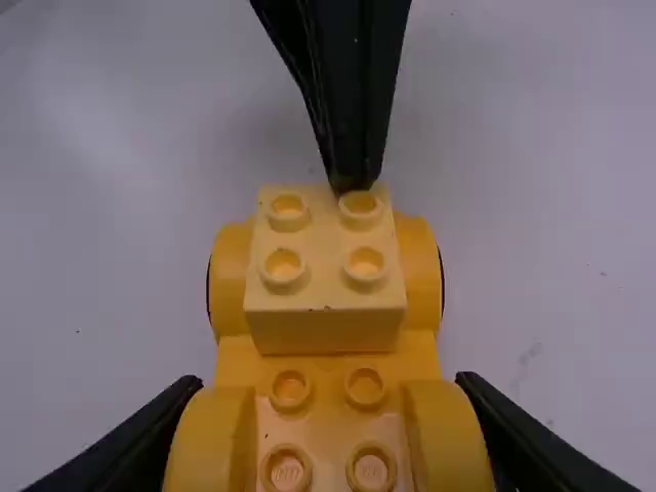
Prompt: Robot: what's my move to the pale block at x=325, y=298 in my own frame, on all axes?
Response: Left by 0.1 centimeters, up by 2.9 centimeters, back by 0.3 centimeters

